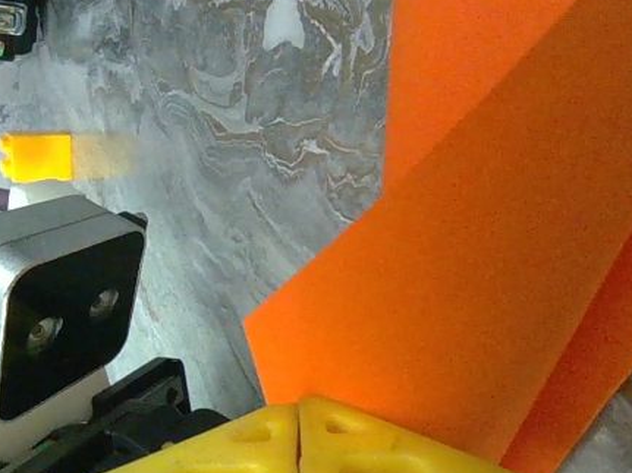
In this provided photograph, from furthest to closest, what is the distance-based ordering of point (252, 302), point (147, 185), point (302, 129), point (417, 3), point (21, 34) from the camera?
1. point (21, 34)
2. point (147, 185)
3. point (252, 302)
4. point (302, 129)
5. point (417, 3)

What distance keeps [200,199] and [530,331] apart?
15.2 centimetres

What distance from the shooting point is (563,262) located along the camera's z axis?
81mm

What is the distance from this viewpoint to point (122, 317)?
0.150 m

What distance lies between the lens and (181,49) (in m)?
0.214

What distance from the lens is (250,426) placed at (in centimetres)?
8.2

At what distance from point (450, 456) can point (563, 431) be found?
0.032 metres

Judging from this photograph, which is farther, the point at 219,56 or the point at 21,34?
the point at 21,34

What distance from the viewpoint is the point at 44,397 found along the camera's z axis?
0.135m

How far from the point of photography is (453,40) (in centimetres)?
10.2

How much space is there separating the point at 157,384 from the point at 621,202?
6.23 inches

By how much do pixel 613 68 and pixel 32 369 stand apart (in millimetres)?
126

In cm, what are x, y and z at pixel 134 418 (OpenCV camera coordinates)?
(-5.2, 5.2, 16.3)

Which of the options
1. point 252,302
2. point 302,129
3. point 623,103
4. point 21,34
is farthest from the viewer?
point 21,34

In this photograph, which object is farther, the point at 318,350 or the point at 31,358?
the point at 31,358

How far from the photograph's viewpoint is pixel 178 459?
0.072m

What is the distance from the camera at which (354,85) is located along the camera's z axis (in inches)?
5.20

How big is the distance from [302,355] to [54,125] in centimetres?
41.1

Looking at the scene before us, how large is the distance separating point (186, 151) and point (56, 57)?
0.254 meters

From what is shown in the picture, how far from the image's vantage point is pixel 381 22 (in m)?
0.122

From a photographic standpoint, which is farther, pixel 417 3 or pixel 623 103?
pixel 417 3

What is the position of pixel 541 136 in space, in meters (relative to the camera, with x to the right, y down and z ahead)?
(0.031, -0.014, 0.079)

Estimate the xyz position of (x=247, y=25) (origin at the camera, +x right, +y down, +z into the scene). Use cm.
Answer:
(-2.1, -6.4, 17.0)
